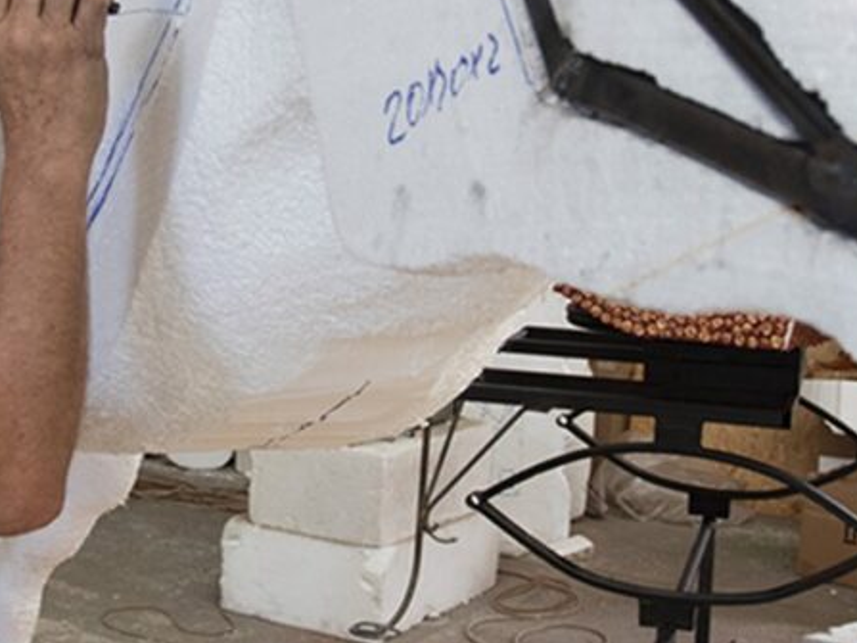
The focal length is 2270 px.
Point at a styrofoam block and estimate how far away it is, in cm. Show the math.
Pixel: (351, 574)
Opposite edges: (221, 578), (497, 571)
Size in pixels = sqrt((497 - 221)**2 + (578 - 571)**2) = 276 px
Real size ~ 55.7 cm
Distance = focal length * real size / size in pixels = 2270 * 55.7 / 276 = 458.1 cm
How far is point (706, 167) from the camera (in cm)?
122.5
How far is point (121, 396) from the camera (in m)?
1.81
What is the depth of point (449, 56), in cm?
138.0
